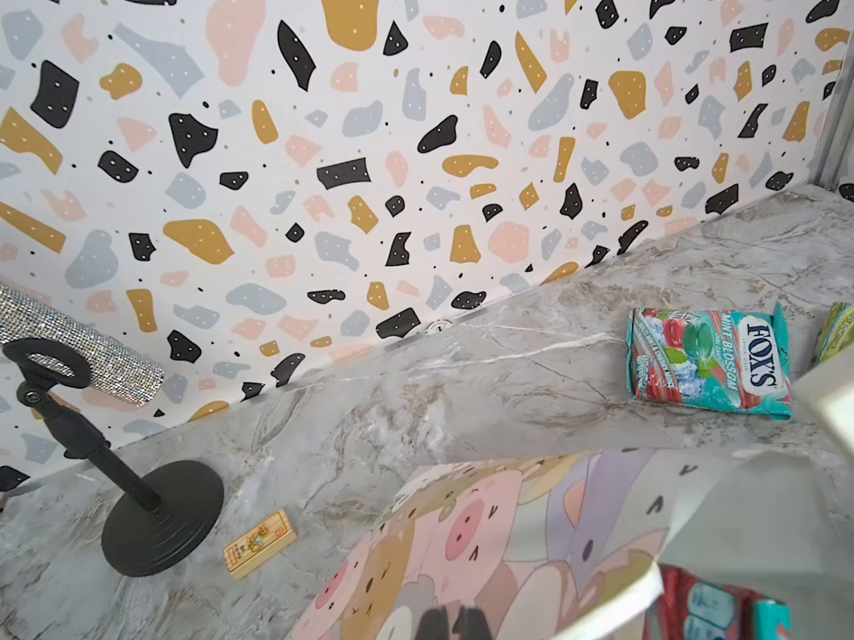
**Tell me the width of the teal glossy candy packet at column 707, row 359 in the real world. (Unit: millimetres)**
146

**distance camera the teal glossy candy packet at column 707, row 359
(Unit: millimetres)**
457

